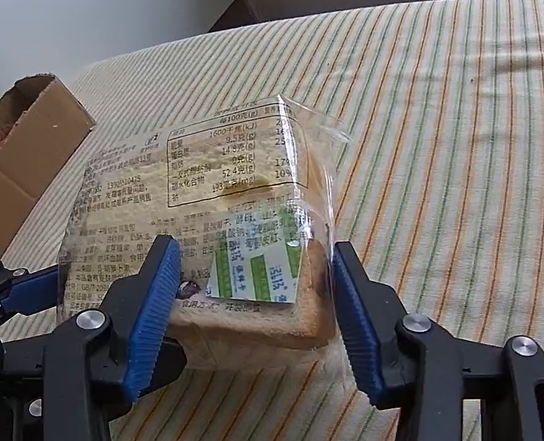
**What depth does the camera see the bread pack seen at (209,219) at?
Options: 4.2 cm | 2.5 cm | 7.3 cm | 12.5 cm**
12.5 cm

**Say the depth of the striped tablecloth seen at (526,163).
Options: 6.5 cm | 13.9 cm**
13.9 cm

**So how far is the striped tablecloth seen at (526,163) from the bread pack seen at (209,219)?
Options: 7.4 cm | 13.4 cm**
13.4 cm

